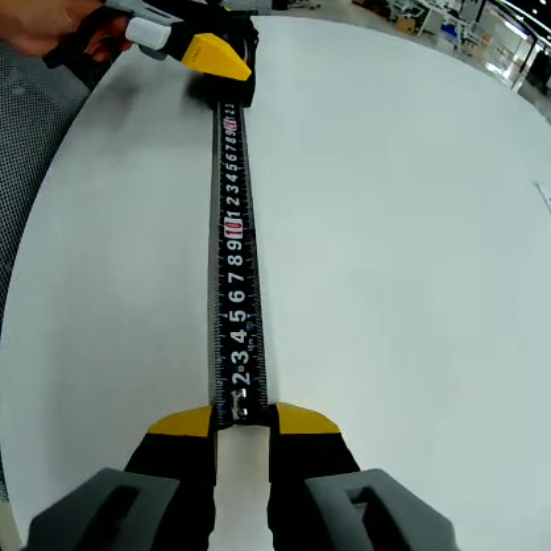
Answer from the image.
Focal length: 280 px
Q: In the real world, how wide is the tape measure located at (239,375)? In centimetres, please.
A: 2.1
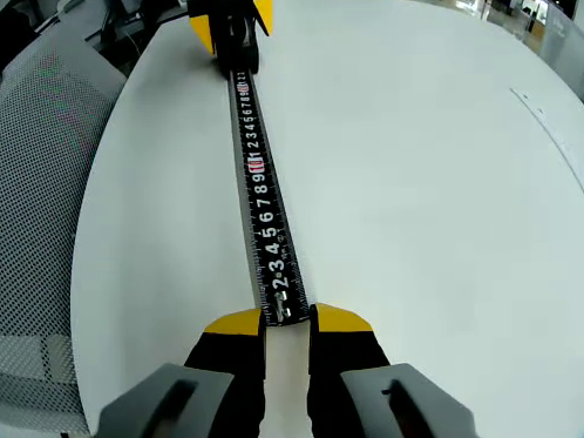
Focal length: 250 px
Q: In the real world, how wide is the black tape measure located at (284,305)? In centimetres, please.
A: 2.4
